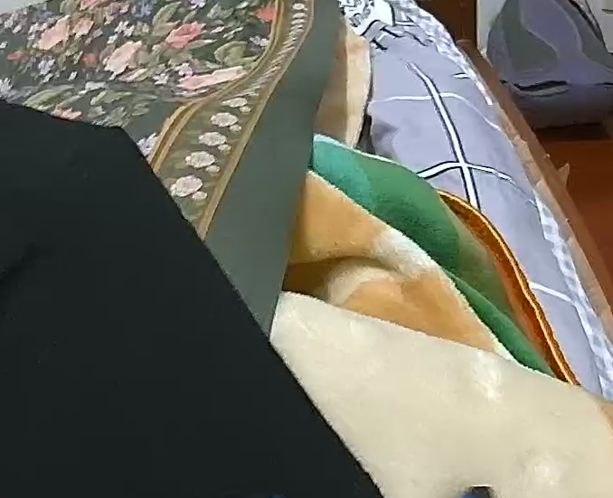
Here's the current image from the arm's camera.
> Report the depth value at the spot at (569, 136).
119.5 centimeters
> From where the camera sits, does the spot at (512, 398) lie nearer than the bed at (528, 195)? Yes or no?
yes
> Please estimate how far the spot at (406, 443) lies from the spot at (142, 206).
11.8 centimeters
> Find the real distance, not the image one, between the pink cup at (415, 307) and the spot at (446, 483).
I don't see the pink cup anywhere in the frame.
